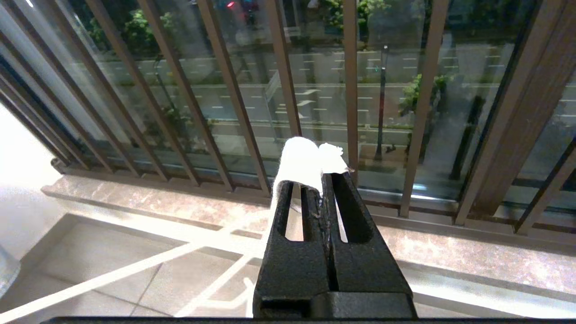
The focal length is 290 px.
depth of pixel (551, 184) 21.8 inches.
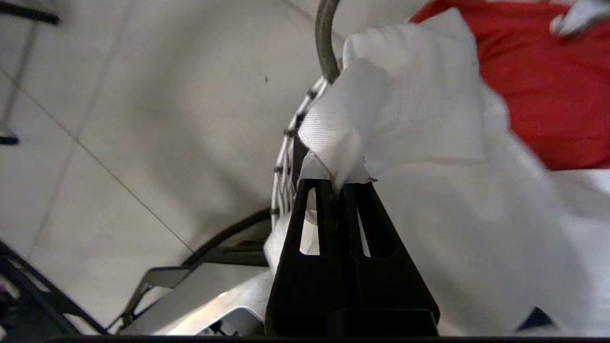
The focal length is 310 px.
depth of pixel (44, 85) 34.2 inches.
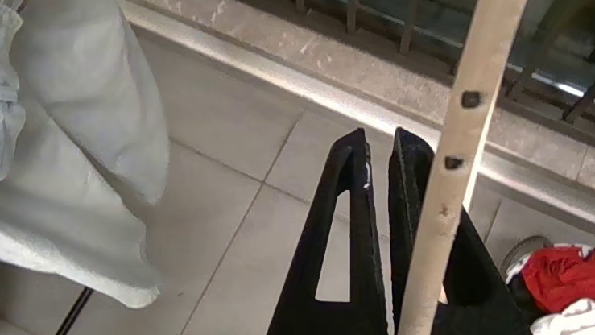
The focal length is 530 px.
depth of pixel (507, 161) 48.2 inches.
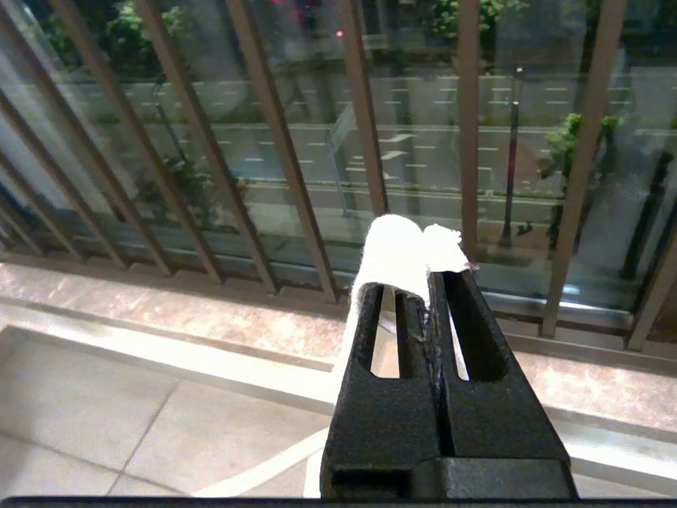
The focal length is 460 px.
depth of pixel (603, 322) 27.7 inches.
